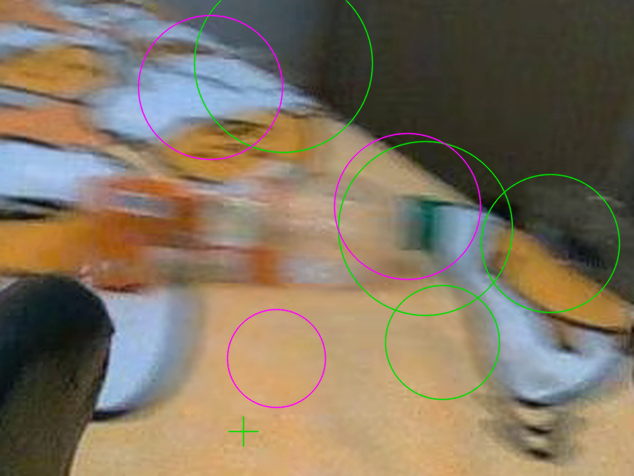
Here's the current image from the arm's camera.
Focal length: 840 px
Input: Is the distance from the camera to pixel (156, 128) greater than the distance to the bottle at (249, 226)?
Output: Yes
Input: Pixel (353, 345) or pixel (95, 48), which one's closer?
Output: Pixel (353, 345)
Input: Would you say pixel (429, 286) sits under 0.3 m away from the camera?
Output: No
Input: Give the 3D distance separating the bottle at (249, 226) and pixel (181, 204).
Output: 0.033 m
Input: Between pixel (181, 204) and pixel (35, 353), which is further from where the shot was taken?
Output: Pixel (181, 204)
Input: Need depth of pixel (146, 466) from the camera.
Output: 0.289 m
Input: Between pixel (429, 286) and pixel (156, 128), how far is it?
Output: 0.227 m
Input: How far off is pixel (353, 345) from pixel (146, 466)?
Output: 0.120 m
